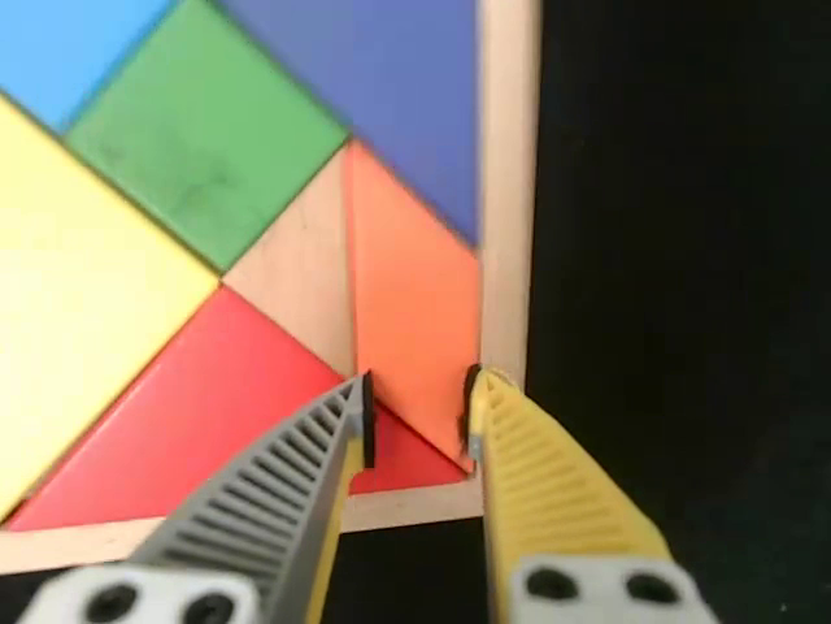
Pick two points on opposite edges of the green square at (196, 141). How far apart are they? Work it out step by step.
Actual size ≈ 3.6 cm
Edge pixels: (139, 205), (271, 59)
Size in the image = √((271 - 139)² + (205 - 59)²) = 197 px
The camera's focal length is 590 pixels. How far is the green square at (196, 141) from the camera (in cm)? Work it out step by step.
Distance = focal length × actual size / size in the image = 590 × 3.6 / 197 = 10.8 cm
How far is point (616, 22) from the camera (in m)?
0.12
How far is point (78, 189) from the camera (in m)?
0.11
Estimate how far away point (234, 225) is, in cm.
11.3
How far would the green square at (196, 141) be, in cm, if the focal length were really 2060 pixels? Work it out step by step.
Distance = focal length × actual size / size in the image = 2060 × 3.6 / 197 = 37.6 cm
